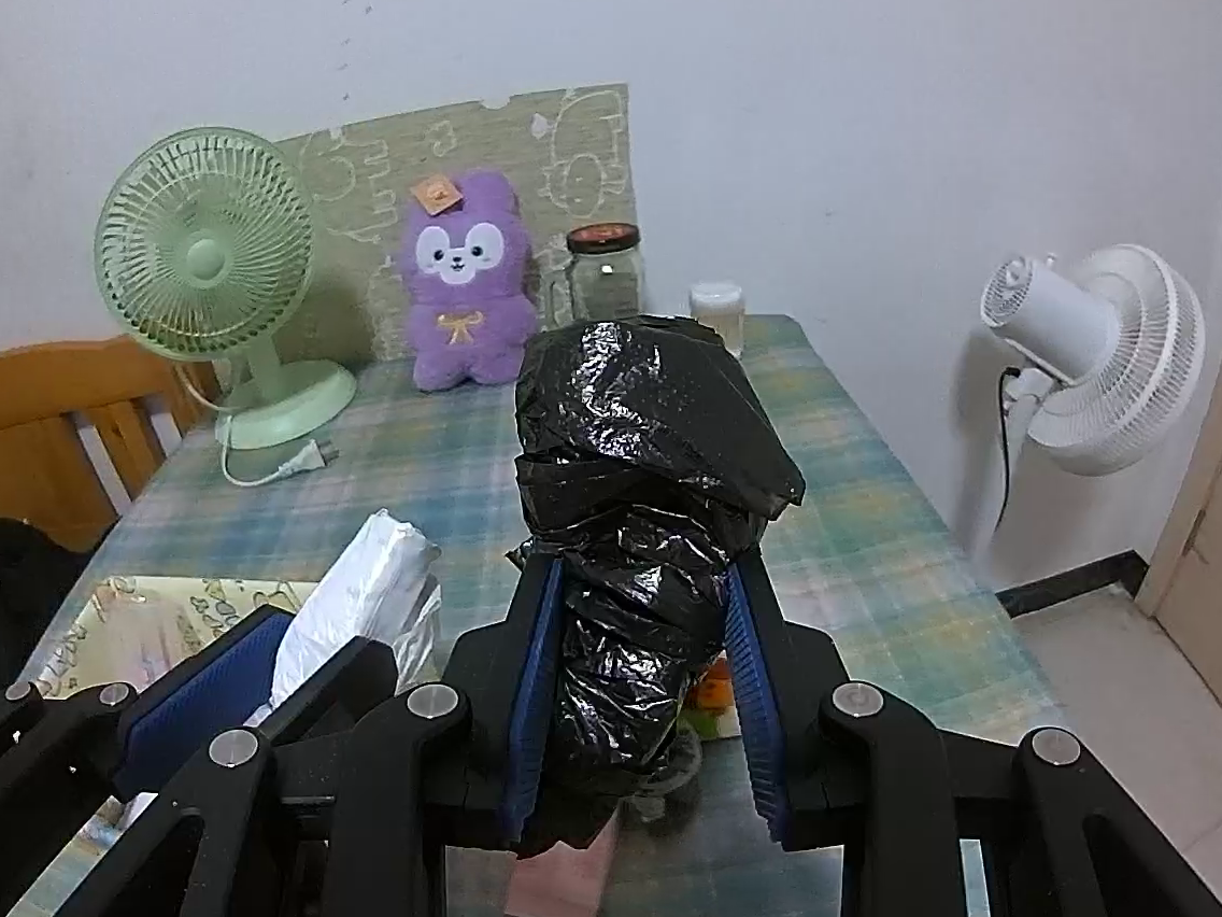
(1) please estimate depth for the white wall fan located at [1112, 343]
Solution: 61.9 cm
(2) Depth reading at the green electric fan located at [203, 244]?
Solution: 46.8 cm
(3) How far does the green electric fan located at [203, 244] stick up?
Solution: 30.3 cm
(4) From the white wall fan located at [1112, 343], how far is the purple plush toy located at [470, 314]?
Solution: 71.1 cm
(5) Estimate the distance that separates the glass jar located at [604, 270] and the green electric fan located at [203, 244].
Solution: 37.7 cm
